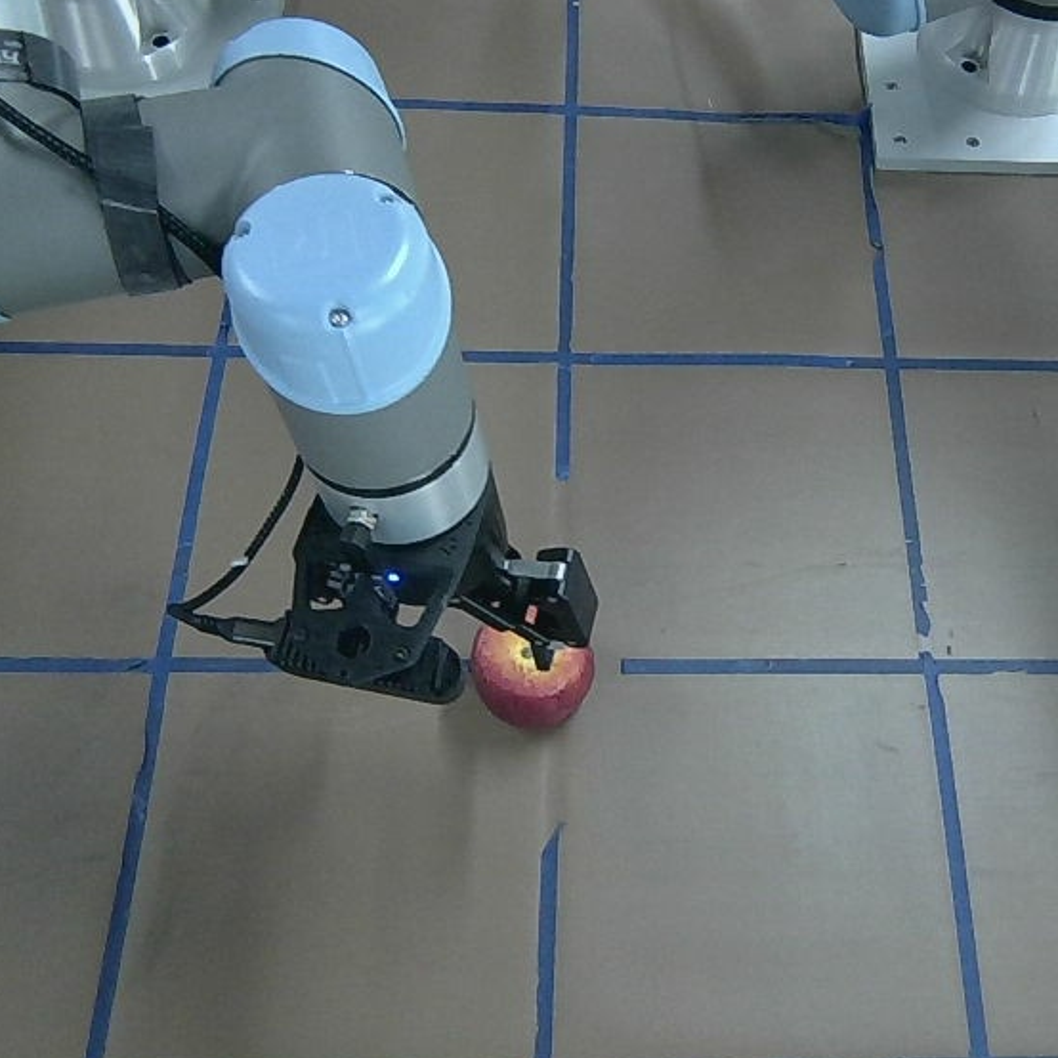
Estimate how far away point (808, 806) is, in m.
0.813
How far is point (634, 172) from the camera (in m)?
1.060
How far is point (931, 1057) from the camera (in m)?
0.747
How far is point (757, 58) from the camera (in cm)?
112.0
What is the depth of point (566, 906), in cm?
78.1
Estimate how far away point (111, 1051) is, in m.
0.731
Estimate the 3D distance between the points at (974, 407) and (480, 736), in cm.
42.3
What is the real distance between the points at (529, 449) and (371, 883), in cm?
30.9
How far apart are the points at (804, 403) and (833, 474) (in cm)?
5.8
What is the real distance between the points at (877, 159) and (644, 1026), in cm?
68.1
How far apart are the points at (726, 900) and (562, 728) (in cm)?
14.4
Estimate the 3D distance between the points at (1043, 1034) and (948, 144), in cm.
67.2
